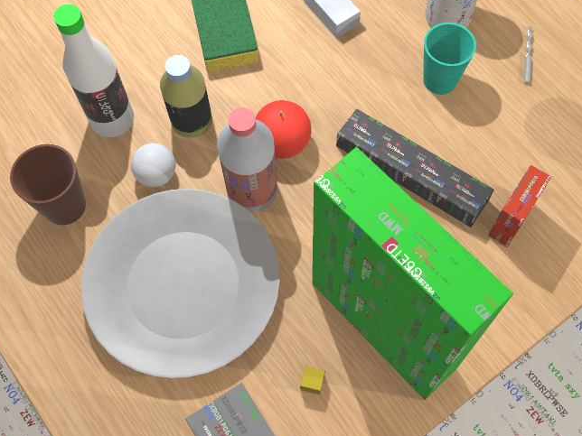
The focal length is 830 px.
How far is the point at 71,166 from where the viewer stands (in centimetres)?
102.0

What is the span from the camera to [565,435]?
186.0 cm

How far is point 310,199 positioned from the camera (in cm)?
107.7

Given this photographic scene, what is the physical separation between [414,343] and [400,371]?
0.134 m

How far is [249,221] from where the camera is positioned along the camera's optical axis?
104.2 cm

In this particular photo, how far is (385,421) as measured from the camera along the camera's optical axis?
3.172 feet

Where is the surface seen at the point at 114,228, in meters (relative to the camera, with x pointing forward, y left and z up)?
(1.043, 0.222, -0.014)

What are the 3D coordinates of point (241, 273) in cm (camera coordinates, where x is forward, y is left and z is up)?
(103.3, 6.1, -6.8)

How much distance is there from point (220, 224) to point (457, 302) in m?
0.419

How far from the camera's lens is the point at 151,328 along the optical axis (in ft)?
3.315

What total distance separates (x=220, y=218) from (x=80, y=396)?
272 millimetres

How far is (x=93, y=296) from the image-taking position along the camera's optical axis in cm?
101.1

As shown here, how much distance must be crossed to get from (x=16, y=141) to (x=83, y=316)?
269 mm

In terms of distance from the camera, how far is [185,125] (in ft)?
3.555

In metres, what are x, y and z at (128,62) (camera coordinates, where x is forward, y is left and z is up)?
(1.162, 0.228, 0.218)

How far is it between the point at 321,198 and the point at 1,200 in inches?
20.20

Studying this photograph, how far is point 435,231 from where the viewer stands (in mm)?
735

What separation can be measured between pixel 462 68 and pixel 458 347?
1.479 feet

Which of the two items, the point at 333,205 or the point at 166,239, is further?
the point at 166,239
